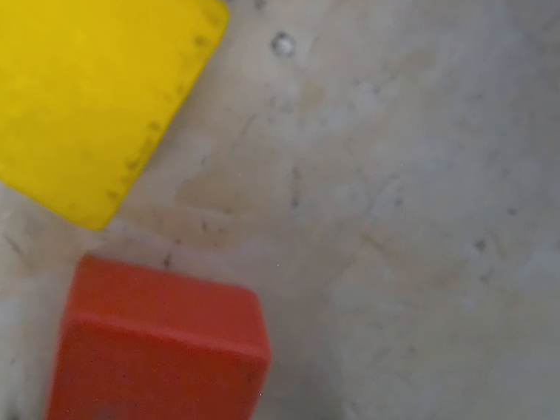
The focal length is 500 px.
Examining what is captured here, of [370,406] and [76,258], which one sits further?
[370,406]

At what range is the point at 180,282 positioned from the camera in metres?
0.076

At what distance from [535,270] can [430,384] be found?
0.025 metres

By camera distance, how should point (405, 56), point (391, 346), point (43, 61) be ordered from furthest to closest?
point (391, 346)
point (405, 56)
point (43, 61)

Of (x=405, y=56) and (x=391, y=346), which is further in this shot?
(x=391, y=346)

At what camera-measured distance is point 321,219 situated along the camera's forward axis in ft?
0.258

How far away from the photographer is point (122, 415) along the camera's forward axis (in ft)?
0.229

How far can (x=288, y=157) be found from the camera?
73 mm

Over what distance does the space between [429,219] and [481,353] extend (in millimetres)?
28

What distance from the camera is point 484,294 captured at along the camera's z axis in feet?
0.299

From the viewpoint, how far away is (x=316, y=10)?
0.064 m

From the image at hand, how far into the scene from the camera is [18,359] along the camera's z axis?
79mm

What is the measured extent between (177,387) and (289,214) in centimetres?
2.8

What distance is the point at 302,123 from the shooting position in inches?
2.80

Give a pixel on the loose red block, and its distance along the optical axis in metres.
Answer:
(152, 401), 0.070 metres

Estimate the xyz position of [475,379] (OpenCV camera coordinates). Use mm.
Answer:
(32, 27, 100)

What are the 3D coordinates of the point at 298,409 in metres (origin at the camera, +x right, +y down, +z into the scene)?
(0.002, 0.033, 0.096)
